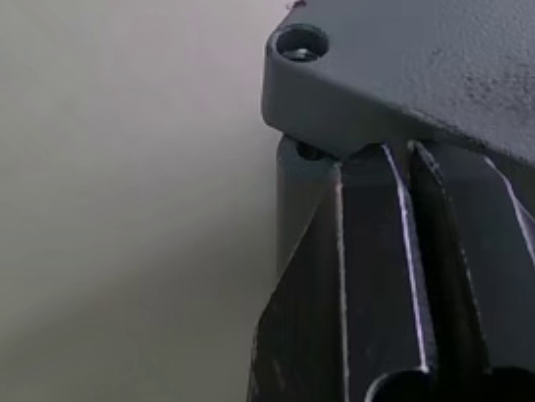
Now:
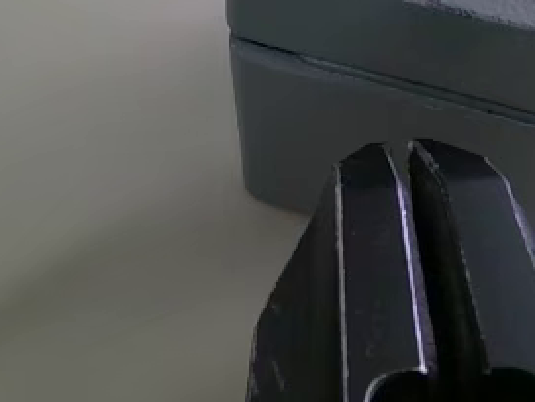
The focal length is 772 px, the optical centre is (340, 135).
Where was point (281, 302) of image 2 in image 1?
on the gripper
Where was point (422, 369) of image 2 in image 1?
on the gripper
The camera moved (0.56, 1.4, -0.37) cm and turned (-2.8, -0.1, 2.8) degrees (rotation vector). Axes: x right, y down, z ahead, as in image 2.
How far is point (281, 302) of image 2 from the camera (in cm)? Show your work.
Same point in image 1: it moves with the camera, so can't triangulate
Depth ≈ 7.4 cm
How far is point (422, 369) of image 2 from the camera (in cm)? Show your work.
Same point in image 1: it moves with the camera, so can't triangulate
Depth ≈ 6.2 cm
